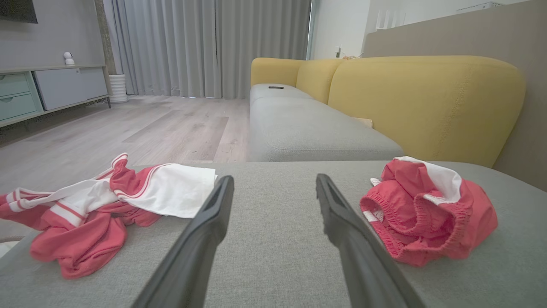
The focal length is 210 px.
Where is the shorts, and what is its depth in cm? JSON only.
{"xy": [427, 211], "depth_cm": 24.2}
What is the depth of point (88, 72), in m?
2.14
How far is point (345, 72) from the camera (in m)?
1.43
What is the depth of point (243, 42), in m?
3.42
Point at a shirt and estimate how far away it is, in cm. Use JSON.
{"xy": [107, 205], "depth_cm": 26.6}
